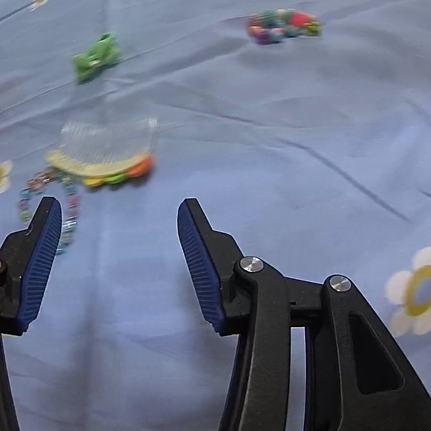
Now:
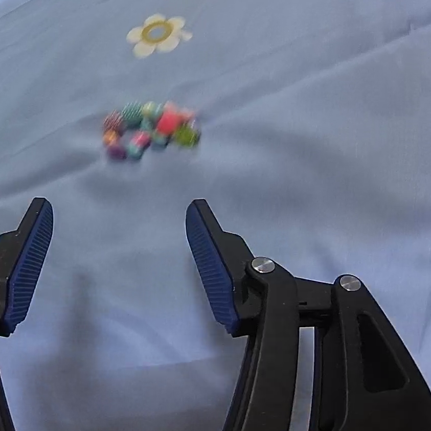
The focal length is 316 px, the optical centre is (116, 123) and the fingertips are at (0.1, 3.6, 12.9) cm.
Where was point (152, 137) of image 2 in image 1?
[288, 29]
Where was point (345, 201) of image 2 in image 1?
[421, 73]
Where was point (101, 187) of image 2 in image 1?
[255, 59]
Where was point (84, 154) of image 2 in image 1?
[235, 40]
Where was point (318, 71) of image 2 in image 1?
[393, 2]
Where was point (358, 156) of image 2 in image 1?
[424, 50]
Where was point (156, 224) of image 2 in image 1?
[302, 81]
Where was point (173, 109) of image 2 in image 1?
[300, 14]
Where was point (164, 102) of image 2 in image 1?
[291, 10]
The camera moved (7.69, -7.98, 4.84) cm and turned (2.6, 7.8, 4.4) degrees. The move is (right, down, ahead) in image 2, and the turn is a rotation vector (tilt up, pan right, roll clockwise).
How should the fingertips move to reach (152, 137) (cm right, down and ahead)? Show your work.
Same point in image 1: (288, 29)
Lens distortion: too large to triangulate
Depth by eye ~ 18.1 cm
Right of the camera = (x - centre x) * depth / focal length = (152 - 116) * 18.1 / 316 = 2.1 cm
Down from the camera = (y - centre y) * depth / focal length = (137 - 123) * 18.1 / 316 = 0.8 cm
Offset = (right, down, depth) - fingertips = (2.1, 0.8, 18.1) - (0.1, 3.6, 12.9) = (2.0, -2.8, 5.2) cm
Between the fingers? no
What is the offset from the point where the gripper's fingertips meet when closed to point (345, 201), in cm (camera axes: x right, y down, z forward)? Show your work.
Same point in image 1: (421, 73)
Lens distortion: too large to triangulate
Depth by eye ~ 11.8 cm
Right of the camera ~ 11.0 cm
Down from the camera ~ 3.7 cm
Offset = (right, down, depth) - fingertips = (11.0, 3.7, 11.8) - (0.1, 3.6, 12.9) = (10.9, 0.1, -1.1) cm
Between the fingers? no
